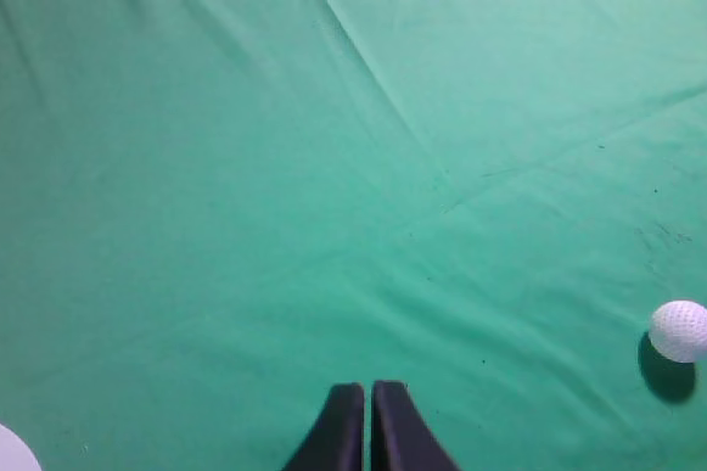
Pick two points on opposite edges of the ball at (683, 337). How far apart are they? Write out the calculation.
Real size ~ 3.9 cm
Endpoints: (683, 301), (683, 362)
Size in the image = 362 - 301 = 61 px
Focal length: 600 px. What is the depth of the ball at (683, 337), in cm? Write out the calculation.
Distance = focal length * real size / size in the image = 600 * 3.9 / 61 = 38.4 cm
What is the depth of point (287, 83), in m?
0.438
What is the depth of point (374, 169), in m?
0.421
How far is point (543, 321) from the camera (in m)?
0.396
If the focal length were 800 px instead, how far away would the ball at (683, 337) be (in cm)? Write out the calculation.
Distance = focal length * real size / size in the image = 800 * 3.9 / 61 = 51.1 cm
